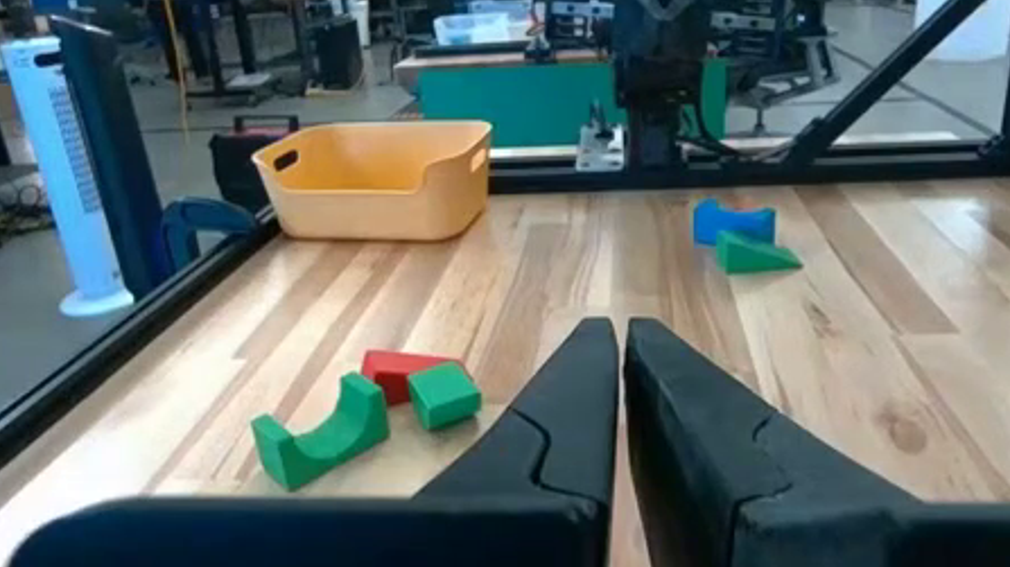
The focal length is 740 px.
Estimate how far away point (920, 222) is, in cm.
62.7
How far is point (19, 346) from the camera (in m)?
2.31
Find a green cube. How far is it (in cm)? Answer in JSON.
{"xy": [446, 394], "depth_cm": 39.0}
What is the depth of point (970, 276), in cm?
52.4
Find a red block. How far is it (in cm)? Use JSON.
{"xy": [389, 367], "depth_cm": 42.3}
